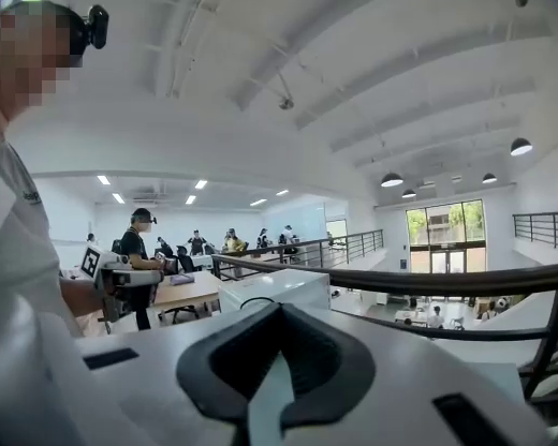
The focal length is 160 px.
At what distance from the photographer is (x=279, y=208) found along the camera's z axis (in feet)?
21.391

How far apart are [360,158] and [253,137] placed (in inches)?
152.75

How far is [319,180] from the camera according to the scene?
12.773ft

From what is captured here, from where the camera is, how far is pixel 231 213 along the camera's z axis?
6.687m

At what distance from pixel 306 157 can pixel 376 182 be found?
4709mm

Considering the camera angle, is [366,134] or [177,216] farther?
[177,216]

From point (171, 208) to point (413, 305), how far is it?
10.254m

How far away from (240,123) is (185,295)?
108.88 inches

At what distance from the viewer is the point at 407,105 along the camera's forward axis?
247.7cm

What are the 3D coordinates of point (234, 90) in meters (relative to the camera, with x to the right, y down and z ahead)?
(-0.763, -2.218, 2.213)

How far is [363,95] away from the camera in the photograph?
2441mm

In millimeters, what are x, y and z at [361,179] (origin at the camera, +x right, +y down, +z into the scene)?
(3039, -1609, 5478)

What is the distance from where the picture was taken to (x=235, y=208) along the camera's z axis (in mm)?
6684

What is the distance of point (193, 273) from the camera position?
2018 millimetres

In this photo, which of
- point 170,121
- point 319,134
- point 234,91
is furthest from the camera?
point 319,134

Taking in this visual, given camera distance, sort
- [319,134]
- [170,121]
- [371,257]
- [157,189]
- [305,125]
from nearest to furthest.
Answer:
[170,121] → [305,125] → [319,134] → [157,189] → [371,257]

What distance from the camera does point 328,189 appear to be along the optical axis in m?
4.122

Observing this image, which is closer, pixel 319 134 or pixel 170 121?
pixel 170 121

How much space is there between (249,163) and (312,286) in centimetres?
251.9

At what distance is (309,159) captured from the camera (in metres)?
3.712

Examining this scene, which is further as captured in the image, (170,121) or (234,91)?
(234,91)

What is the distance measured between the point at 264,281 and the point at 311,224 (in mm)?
5279

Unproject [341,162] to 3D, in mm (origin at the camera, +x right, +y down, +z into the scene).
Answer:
(1965, -1904, 4685)
